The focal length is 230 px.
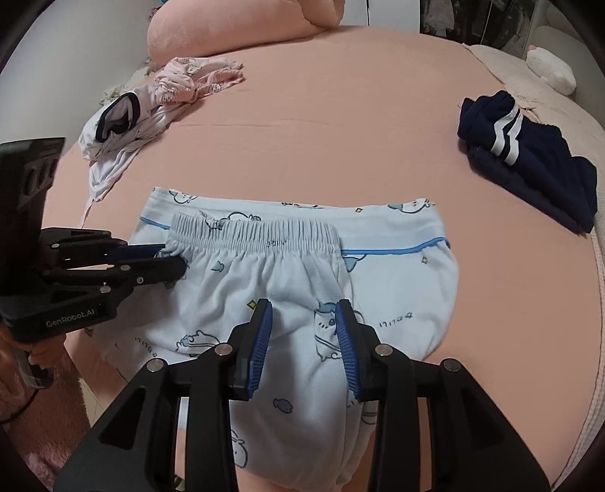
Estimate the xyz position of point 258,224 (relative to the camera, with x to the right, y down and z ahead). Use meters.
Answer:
(-0.029, -0.017, 0.158)

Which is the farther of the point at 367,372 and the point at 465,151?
the point at 465,151

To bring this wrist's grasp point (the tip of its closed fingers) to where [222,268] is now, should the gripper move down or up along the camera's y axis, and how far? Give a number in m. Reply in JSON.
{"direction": "up", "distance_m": 0.024}

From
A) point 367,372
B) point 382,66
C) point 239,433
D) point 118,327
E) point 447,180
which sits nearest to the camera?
point 367,372

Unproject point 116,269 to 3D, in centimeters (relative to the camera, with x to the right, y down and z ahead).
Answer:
(-10.4, 1.1, 10.1)

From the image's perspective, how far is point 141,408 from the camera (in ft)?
0.16

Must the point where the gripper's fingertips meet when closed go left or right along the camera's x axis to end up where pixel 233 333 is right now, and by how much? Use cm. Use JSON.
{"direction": "left", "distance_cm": 2.8}

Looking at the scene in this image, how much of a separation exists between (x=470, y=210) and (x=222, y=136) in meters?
0.30

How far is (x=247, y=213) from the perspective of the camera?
0.17 meters

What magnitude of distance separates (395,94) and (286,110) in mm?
174

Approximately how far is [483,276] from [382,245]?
0.09 meters

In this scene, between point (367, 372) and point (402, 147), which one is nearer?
point (367, 372)

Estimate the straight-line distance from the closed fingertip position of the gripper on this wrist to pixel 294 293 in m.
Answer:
0.01

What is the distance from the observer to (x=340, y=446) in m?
0.09

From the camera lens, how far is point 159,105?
0.983ft

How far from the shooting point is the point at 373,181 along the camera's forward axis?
19.3 centimetres

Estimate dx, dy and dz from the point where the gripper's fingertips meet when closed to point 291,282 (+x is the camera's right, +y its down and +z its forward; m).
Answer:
(-0.006, -0.017, 0.006)

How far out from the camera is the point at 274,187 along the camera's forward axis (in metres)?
0.20

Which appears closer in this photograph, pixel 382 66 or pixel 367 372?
pixel 367 372

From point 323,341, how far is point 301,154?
0.589 feet

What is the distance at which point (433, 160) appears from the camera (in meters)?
0.20

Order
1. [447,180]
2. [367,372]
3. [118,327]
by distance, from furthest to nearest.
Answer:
[447,180], [118,327], [367,372]

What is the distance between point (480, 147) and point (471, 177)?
44 mm

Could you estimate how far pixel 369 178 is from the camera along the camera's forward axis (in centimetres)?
19.6

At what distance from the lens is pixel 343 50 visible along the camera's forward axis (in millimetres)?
435

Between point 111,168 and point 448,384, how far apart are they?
17.99 inches

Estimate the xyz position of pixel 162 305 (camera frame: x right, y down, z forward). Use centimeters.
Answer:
(-9.5, 3.9, 13.8)
